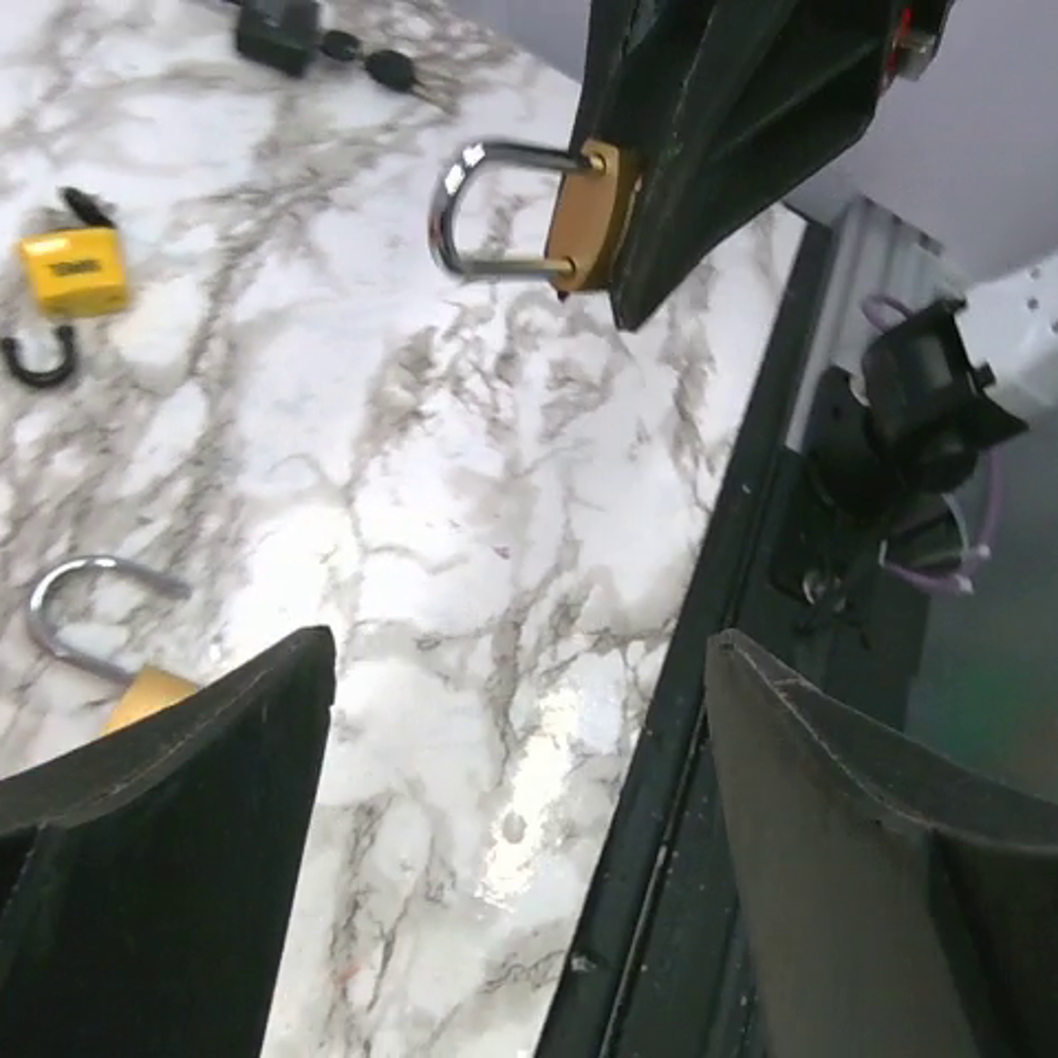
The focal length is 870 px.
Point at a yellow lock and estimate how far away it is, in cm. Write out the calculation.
Pixel: (76, 270)
Endpoints: (66, 229), (81, 316)
Span in the image = √((81 − 66)² + (316 − 229)²) = 88 px
Real span ≈ 4.4 cm
Distance = focal length × real span / span in the image = 870 × 4.4 / 88 = 43.5 cm
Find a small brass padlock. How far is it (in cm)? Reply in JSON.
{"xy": [155, 688], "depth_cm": 37.7}
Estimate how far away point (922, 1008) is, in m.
0.065
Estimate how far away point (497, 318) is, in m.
0.553
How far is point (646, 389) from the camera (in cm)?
57.0
